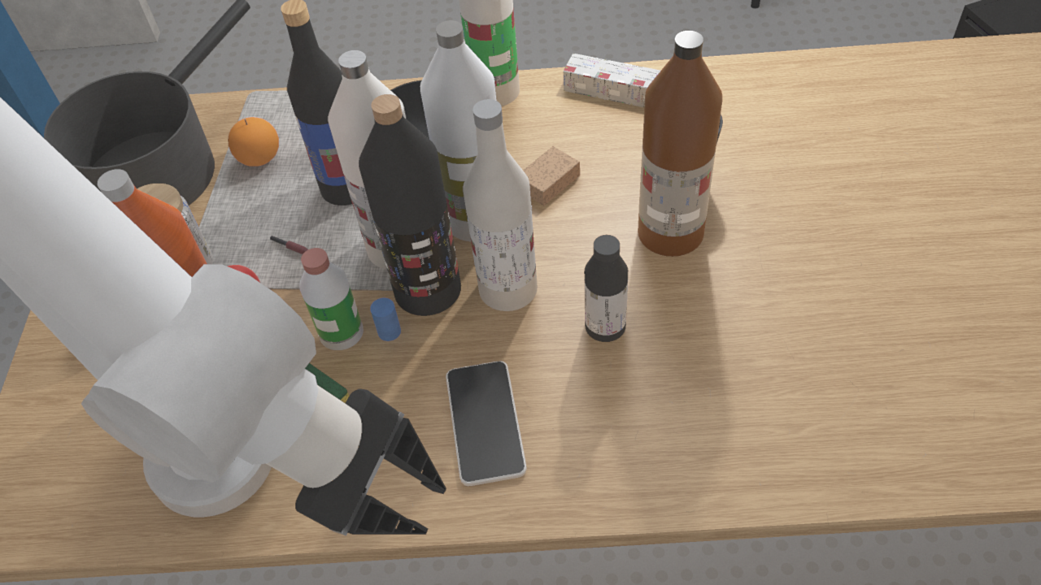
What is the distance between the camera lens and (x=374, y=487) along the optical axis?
104.7 centimetres

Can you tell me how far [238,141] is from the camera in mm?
1329

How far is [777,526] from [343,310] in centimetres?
54.8

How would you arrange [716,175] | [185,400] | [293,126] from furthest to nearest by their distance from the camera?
[293,126]
[716,175]
[185,400]

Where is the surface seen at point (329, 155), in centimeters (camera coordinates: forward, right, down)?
(124.1, -25.3, -18.2)

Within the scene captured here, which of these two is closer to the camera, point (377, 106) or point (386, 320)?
point (377, 106)

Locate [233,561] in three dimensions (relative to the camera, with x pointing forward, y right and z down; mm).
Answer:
(1008, -310, 290)

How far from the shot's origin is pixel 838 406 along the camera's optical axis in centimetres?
107.3

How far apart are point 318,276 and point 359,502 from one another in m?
0.373

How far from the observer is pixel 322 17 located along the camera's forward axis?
3162mm

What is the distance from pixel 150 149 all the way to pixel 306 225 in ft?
1.024

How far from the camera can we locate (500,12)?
1304 mm

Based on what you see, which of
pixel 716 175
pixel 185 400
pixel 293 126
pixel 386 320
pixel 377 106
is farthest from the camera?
pixel 293 126

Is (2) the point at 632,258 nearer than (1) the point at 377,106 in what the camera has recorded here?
No

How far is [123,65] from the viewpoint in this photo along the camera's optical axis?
3067mm

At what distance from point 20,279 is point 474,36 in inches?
29.18

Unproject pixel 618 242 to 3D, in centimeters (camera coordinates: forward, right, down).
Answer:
(104.4, 10.9, -5.6)

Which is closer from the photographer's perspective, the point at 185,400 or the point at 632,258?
the point at 185,400

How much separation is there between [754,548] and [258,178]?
4.083 ft

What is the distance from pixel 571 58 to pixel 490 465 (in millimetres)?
679

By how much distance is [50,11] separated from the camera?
3.023 m

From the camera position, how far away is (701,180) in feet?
3.695

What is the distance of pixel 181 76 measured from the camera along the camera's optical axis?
1346 millimetres
